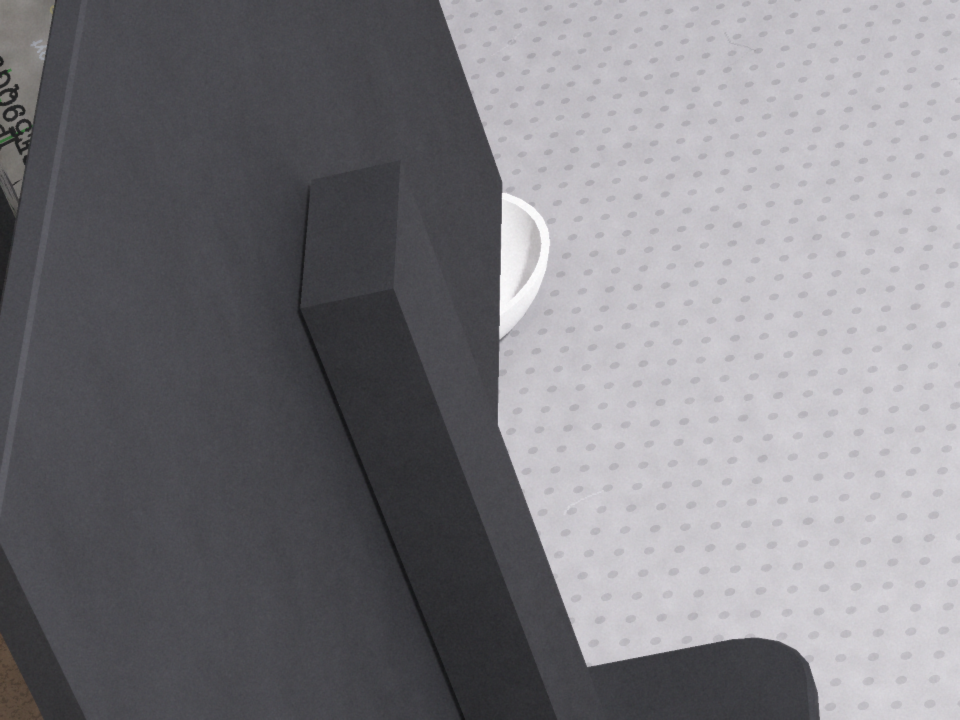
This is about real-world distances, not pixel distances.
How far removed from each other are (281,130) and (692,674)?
302mm

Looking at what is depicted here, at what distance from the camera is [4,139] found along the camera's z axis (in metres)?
1.381

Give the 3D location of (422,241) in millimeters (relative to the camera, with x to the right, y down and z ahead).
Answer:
(-15, -32, 1026)

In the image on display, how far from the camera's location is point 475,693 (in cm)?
106.9

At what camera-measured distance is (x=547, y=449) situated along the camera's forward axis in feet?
4.446

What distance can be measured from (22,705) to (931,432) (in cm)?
32.7

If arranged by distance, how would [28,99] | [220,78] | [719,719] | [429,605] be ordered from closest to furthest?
[220,78] < [429,605] < [719,719] < [28,99]

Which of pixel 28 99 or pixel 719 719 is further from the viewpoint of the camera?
pixel 28 99

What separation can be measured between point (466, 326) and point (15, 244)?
43.1 centimetres

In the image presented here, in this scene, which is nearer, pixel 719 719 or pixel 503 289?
pixel 719 719

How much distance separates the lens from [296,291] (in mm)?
988

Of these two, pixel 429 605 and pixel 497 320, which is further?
pixel 497 320

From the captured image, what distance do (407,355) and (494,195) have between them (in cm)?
31.4

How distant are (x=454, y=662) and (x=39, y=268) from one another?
315 mm

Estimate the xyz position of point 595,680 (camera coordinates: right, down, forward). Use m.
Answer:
(0.038, 0.104, 1.244)

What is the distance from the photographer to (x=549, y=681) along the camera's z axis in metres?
1.075

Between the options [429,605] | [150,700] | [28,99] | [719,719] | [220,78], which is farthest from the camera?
[28,99]

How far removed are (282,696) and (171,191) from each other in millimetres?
120

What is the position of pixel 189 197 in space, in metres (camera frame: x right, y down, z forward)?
(-0.069, -0.038, 0.902)

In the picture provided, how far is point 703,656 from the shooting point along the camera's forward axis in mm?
1238

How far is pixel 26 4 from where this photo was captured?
1.356m

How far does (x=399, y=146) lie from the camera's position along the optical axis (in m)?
1.158

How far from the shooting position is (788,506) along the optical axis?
1.297m
